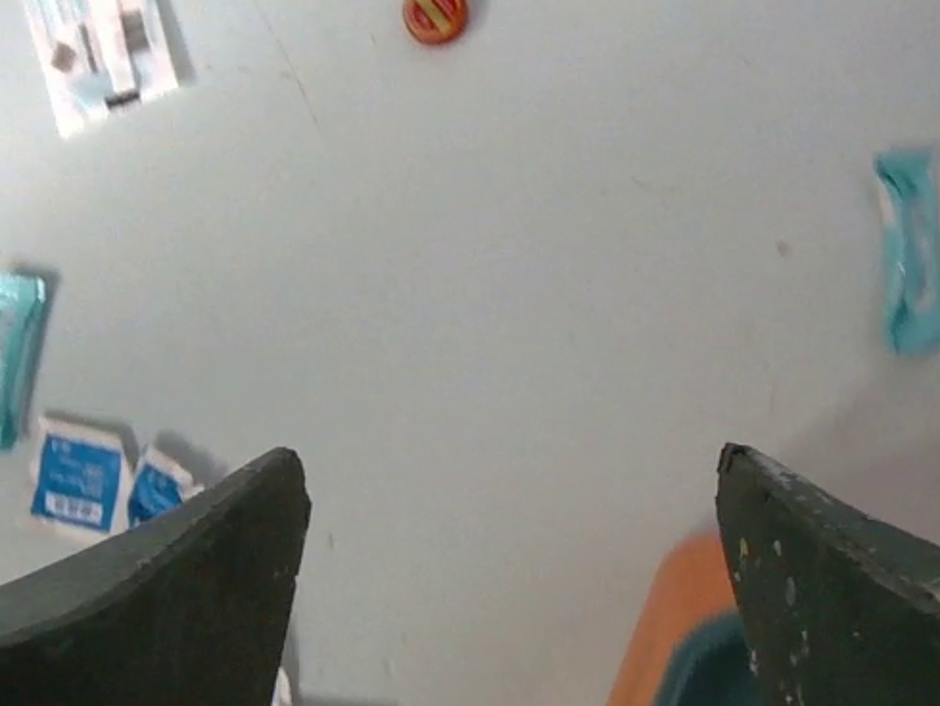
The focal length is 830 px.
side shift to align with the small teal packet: 14.9 cm right
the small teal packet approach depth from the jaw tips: 14.8 cm
